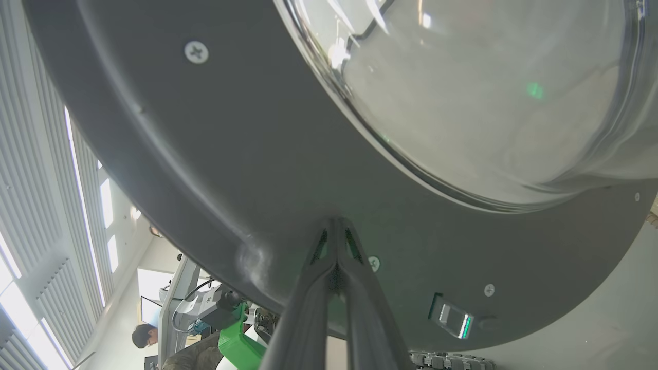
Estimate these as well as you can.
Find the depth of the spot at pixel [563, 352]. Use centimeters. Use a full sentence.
From where the picture was taken, the spot at pixel [563, 352] is about 38.9 cm away.
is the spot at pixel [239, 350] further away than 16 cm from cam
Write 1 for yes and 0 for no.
1
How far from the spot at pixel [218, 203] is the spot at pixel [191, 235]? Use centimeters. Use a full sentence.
Between the spot at pixel [191, 235] and the spot at pixel [218, 203], the distance is 1.5 cm.
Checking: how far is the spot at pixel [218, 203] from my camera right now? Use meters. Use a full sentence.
From where the picture was taken, the spot at pixel [218, 203] is about 0.091 m away.
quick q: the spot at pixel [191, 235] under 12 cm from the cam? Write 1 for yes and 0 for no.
1
